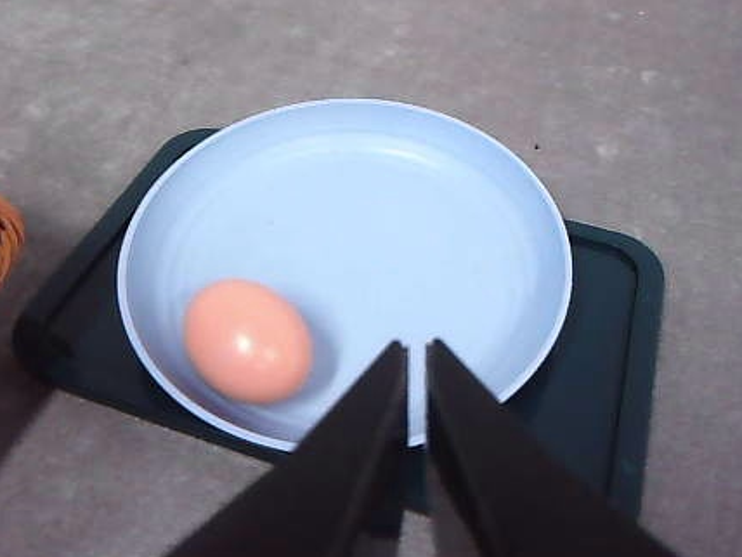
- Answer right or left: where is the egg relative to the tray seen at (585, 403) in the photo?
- left
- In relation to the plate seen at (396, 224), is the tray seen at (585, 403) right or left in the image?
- right
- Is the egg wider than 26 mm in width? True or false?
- true
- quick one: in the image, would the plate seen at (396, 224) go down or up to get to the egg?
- down
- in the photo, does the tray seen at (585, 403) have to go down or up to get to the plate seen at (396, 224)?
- up
